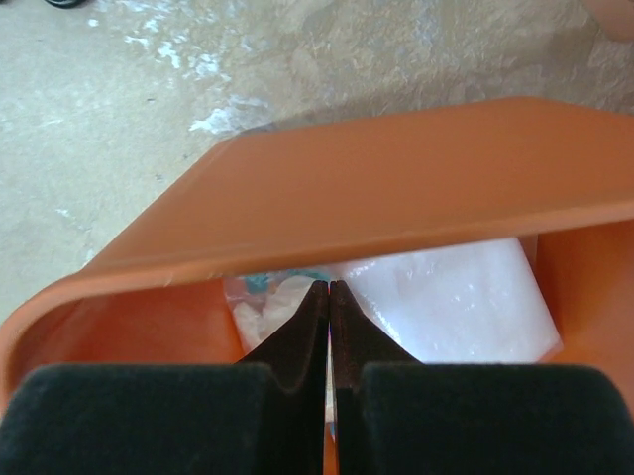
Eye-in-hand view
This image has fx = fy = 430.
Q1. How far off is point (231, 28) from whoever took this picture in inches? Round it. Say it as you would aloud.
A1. six inches

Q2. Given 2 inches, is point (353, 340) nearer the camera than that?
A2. no

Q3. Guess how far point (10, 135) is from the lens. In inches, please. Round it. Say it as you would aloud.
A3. seven inches

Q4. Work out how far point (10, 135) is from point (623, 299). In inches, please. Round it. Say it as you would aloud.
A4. ten inches

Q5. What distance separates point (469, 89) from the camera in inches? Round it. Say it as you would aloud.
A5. seven inches

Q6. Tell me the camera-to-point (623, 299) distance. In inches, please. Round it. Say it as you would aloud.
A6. six inches

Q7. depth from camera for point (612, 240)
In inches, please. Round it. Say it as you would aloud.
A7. six inches

